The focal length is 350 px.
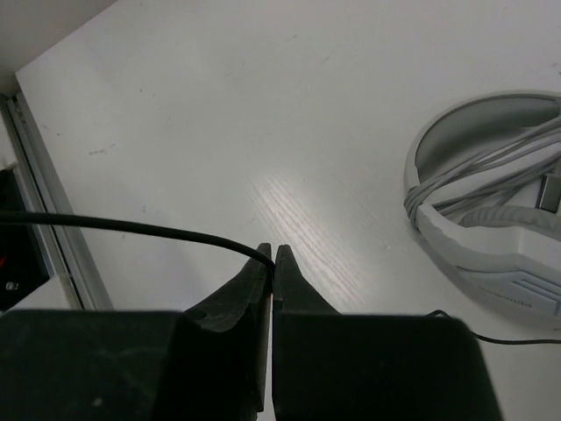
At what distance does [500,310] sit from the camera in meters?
0.302

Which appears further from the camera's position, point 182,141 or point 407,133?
point 182,141

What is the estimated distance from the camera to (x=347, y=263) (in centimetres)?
34.5

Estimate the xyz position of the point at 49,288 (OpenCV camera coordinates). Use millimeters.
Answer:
(-281, 95, 401)

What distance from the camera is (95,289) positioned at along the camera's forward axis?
0.397 meters

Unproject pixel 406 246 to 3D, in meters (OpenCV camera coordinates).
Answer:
(0.116, 0.037, 0.339)

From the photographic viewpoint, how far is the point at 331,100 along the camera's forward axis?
418 millimetres

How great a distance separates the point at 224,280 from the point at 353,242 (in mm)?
141

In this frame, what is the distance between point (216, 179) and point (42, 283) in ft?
0.798

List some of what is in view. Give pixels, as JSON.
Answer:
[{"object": "cable", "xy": [131, 226]}]

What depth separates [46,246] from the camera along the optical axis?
427 millimetres

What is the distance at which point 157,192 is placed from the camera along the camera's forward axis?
1.393ft

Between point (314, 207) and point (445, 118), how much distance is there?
0.517 feet

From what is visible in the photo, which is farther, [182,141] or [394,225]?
[182,141]

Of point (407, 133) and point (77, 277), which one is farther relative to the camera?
point (77, 277)

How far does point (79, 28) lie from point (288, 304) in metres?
0.692

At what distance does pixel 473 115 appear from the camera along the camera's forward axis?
0.335 meters

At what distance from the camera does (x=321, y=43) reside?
0.453 m
